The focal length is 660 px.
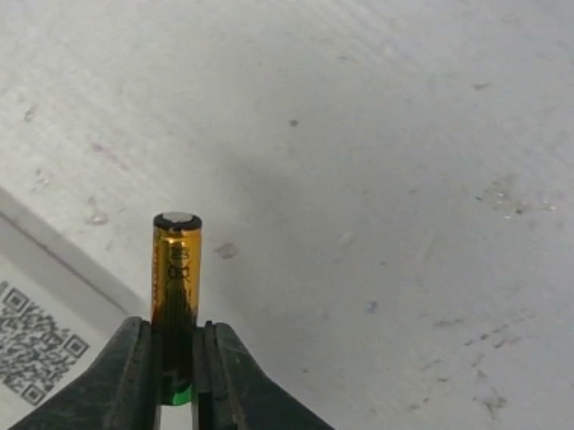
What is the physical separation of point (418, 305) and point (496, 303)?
0.069 ft

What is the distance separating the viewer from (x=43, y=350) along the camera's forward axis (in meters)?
0.164

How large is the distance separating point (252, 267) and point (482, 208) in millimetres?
63

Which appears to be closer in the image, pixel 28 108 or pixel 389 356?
pixel 28 108

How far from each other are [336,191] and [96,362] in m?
0.089

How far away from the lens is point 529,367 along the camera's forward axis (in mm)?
196

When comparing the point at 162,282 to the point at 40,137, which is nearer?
the point at 162,282

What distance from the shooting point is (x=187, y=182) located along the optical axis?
0.176m

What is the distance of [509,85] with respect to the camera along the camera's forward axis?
6.88 inches

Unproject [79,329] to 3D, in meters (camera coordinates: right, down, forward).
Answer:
(-0.054, 0.029, 0.163)

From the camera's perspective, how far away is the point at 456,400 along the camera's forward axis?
198 millimetres

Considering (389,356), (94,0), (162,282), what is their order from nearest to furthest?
1. (162,282)
2. (94,0)
3. (389,356)

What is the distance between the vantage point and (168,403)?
142mm

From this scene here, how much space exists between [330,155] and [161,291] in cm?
6.4

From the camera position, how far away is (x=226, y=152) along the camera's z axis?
17.5 centimetres

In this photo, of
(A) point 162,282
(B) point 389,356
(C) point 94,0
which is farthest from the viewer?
(B) point 389,356

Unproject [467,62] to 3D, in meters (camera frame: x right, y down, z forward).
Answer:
(0.043, -0.037, 0.173)

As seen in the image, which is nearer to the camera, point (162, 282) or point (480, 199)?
point (162, 282)

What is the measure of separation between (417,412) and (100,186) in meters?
0.113

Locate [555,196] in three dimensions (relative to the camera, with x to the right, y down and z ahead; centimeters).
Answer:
(6.9, -0.5, 18.3)

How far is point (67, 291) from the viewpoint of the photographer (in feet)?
0.551

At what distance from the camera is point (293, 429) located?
84 millimetres

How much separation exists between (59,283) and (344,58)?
93 millimetres
